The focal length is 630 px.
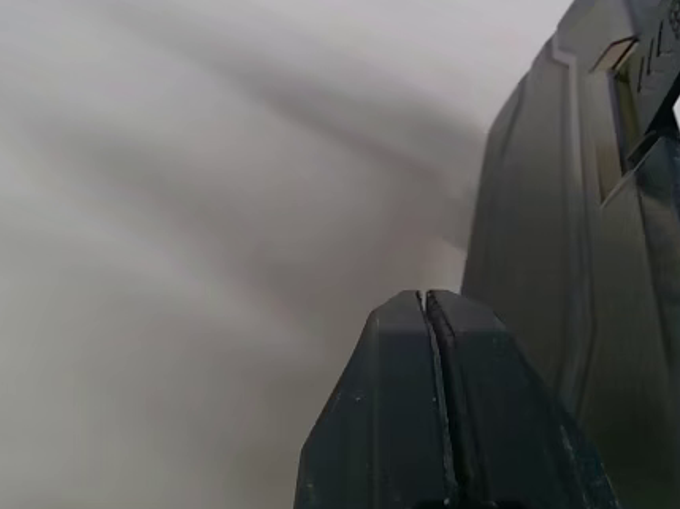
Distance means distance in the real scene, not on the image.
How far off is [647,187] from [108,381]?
120 mm

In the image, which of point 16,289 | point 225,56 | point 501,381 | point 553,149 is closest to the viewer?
point 501,381

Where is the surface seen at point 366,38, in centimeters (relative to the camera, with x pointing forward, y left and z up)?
(29.1, -1.3, 10.0)

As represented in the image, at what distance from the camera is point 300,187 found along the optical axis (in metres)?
0.20

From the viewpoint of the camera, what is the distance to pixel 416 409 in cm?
6.5

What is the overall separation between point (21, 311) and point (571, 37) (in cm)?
19.1

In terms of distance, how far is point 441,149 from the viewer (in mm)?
246

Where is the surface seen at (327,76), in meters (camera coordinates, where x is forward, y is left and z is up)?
(0.255, 0.005, 0.072)

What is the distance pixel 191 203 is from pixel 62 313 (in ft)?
0.17

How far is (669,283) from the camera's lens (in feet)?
0.35

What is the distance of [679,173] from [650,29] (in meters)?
0.05

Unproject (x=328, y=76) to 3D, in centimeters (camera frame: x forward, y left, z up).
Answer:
(25.6, 0.4, 7.2)

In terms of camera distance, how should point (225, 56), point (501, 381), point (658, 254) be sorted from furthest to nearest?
1. point (225, 56)
2. point (658, 254)
3. point (501, 381)

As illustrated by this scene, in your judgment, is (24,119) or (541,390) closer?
(541,390)

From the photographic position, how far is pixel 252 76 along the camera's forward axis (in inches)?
9.36

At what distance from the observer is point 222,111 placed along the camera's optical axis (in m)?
0.22

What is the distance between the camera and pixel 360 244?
0.631ft

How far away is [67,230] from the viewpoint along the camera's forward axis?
0.16 m

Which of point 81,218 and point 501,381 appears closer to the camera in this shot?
point 501,381

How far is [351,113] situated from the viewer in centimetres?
24.3

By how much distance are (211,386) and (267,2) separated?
0.20 m

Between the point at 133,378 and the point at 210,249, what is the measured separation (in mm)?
44

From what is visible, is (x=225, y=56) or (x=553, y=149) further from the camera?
(x=225, y=56)
